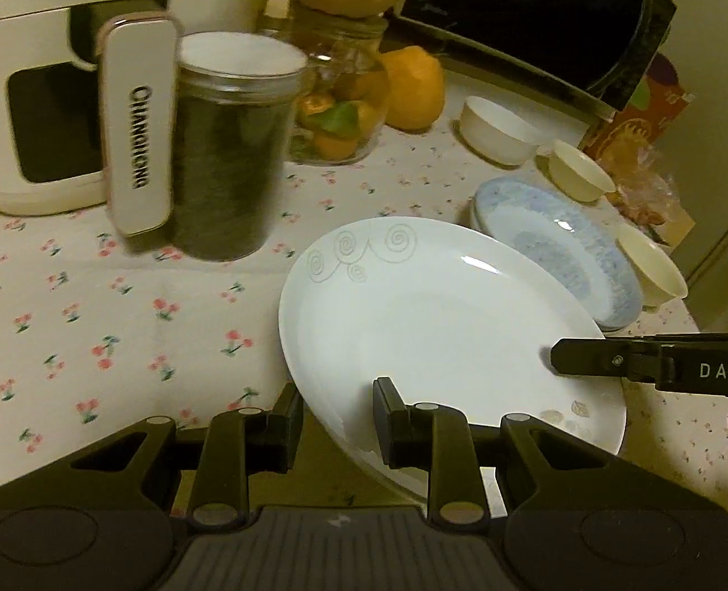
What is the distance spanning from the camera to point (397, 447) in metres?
0.10

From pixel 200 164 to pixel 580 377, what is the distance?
220mm

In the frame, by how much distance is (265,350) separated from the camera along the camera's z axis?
0.677ft

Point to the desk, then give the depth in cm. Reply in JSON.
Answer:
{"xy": [60, 317], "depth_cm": 17.4}

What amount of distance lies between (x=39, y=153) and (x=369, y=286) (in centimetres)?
20.1

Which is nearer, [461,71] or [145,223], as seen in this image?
[145,223]

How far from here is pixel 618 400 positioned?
0.570ft

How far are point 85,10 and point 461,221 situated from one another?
31.3cm

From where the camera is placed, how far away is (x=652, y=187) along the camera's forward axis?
0.68 metres

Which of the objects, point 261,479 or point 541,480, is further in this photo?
point 261,479

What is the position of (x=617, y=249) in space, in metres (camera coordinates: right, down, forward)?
(0.246, -0.043, 0.349)

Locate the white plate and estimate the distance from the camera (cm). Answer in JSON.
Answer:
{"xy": [431, 317], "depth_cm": 21.1}

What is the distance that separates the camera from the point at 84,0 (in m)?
0.13

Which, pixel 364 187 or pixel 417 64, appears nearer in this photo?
pixel 364 187

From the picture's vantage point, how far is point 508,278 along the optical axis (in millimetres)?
231

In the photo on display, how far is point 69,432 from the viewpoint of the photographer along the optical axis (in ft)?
0.47

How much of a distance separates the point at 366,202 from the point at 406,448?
240 mm

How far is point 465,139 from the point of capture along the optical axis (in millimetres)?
464

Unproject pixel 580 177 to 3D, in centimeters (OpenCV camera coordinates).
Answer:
(27.4, -14.7, 46.1)
